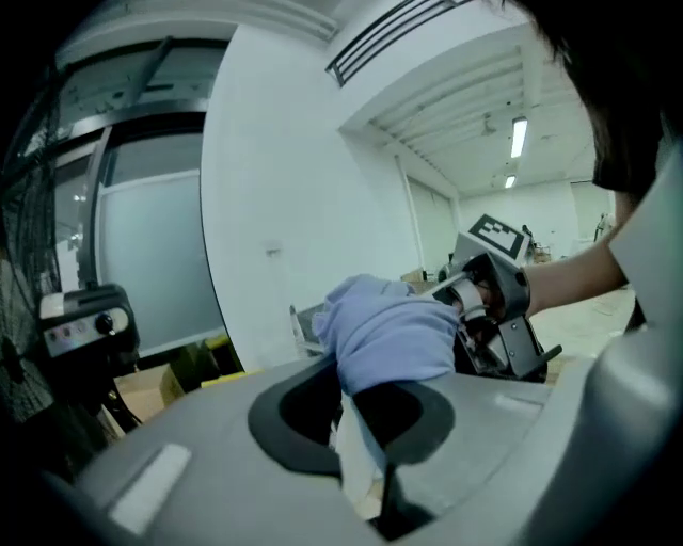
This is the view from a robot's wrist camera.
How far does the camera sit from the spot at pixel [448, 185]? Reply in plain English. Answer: I'd say 11.5 ft.
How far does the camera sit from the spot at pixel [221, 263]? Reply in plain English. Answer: I'd say 2.4 ft.
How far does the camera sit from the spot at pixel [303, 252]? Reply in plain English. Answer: I'd say 3.4 ft.
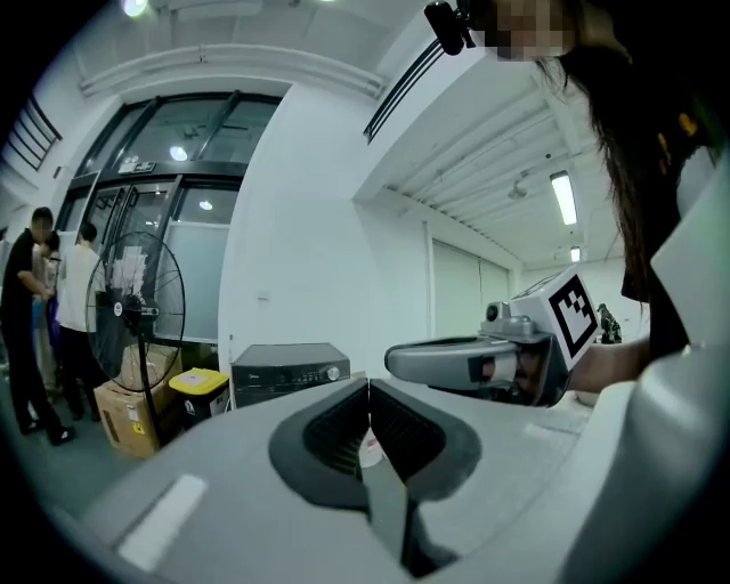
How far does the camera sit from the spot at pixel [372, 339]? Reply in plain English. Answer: I'd say 5.8 ft.
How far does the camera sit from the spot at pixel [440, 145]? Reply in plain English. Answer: I'd say 4.0 ft.
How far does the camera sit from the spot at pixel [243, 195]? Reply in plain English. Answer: I'd say 4.2 ft.
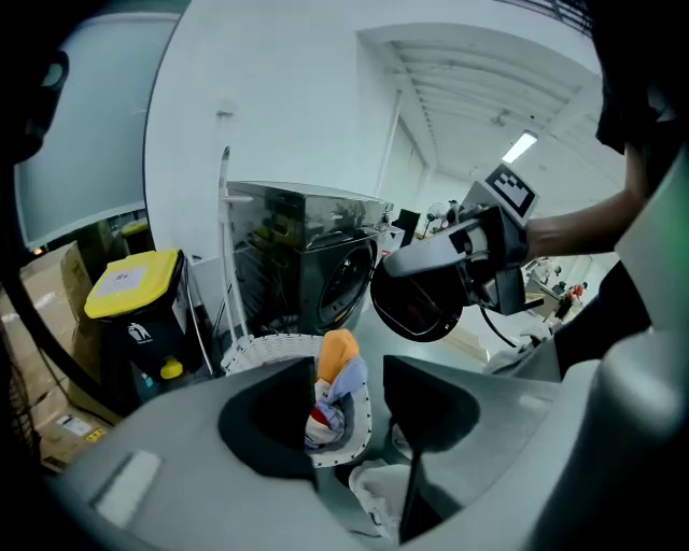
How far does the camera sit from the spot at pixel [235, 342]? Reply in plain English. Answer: I'd say 2.1 ft.
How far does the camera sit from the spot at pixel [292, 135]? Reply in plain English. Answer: I'd say 2.7 ft.
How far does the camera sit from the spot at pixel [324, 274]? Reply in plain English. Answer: I'd say 1.6 ft.
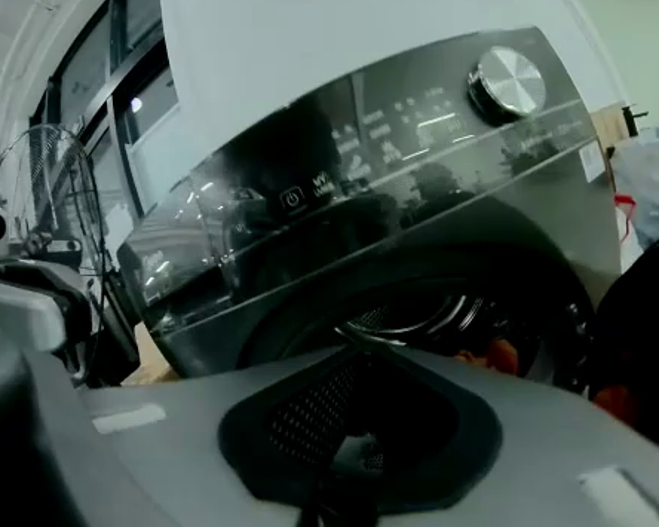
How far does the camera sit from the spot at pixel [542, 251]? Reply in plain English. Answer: I'd say 0.5 ft.
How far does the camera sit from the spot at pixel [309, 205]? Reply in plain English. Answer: I'd say 0.6 ft.
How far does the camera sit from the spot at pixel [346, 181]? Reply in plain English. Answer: I'd say 0.5 ft.
